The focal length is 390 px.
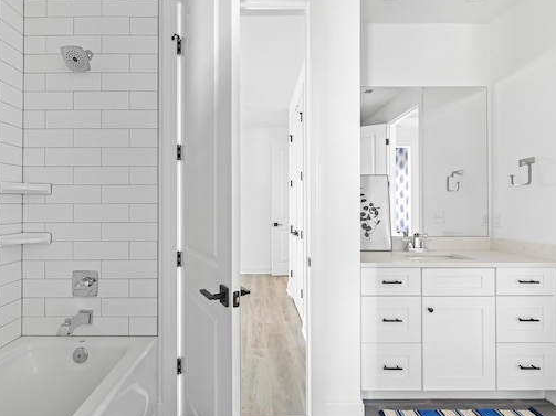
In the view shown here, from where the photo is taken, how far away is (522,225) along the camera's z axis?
2669 mm

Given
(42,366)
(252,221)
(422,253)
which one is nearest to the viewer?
(42,366)

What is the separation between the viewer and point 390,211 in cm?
293

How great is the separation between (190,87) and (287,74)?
8.38 ft

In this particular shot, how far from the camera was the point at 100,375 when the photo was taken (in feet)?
6.06

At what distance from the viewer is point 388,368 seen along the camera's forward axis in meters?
2.31

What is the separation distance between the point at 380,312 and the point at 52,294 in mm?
1841

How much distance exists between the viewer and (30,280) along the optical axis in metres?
2.00

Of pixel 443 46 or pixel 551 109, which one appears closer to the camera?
pixel 551 109

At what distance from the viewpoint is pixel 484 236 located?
117 inches

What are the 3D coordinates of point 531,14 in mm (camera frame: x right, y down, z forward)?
(1622, -1243, 2555)

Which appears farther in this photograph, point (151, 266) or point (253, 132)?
point (253, 132)

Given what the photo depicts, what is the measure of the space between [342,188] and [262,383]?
143 centimetres

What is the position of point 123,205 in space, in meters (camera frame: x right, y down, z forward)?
(-0.84, -0.01, 2.04)

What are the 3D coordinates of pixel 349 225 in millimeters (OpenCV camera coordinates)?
(399, 99, 2179)

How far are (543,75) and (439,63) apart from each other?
2.26 ft

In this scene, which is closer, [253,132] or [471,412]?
[471,412]

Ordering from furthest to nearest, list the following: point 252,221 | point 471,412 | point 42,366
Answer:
point 252,221, point 471,412, point 42,366

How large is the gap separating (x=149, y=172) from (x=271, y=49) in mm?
2068

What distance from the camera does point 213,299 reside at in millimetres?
1390

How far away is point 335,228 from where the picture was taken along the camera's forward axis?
217 cm

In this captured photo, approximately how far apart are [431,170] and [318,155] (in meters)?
1.23

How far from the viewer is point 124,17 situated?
203 cm
